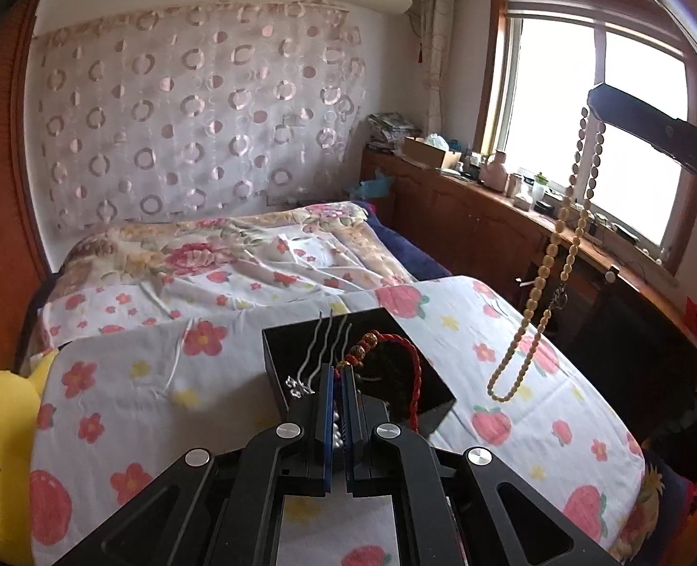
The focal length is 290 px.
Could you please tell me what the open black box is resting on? A table with a floral and strawberry print cover
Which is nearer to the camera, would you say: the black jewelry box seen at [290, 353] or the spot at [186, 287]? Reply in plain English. I'd say the black jewelry box seen at [290, 353].
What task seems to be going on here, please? Handling beaded jewelry with grippers
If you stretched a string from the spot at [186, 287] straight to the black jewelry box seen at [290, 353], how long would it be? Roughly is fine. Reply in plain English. About 26 in.
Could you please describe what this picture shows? A black gripper reaches toward an open black box holding jewelry on a table with a floral and strawberry print cover, while a string of cream beads hangs from another black arm at the right, with a bed and a window in the background.
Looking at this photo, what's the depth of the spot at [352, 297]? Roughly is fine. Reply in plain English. 16 in from the camera.
